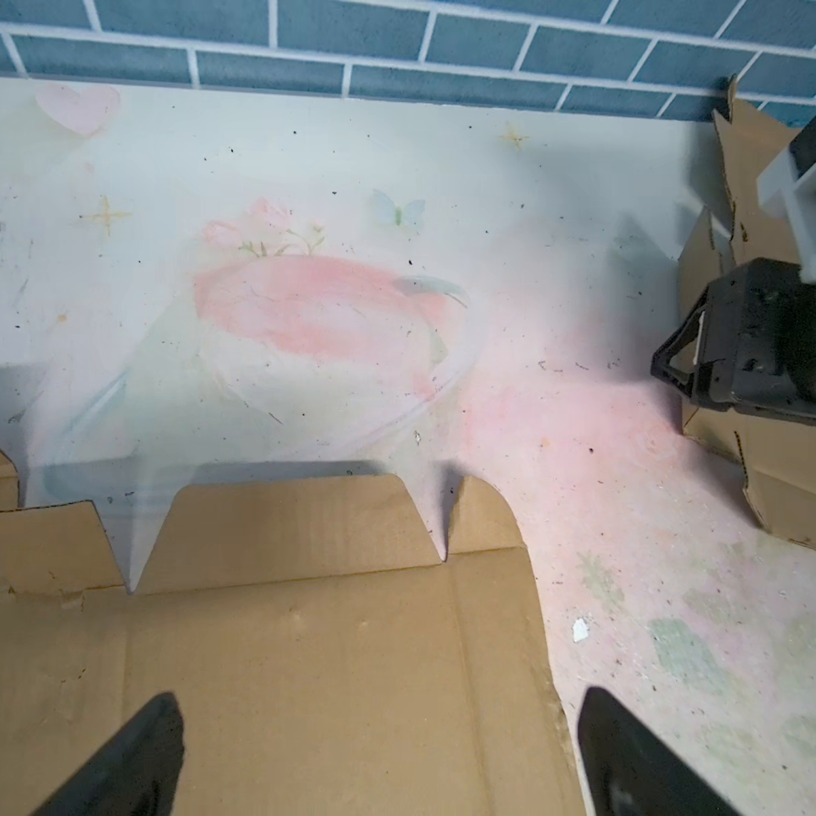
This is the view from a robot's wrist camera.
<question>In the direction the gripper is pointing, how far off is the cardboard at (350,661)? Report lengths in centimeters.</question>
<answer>~9.7 cm.</answer>
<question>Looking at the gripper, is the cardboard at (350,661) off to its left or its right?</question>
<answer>Left.</answer>
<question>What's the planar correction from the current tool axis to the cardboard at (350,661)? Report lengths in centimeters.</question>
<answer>1.0 cm to the left, 10.2 cm down.</answer>
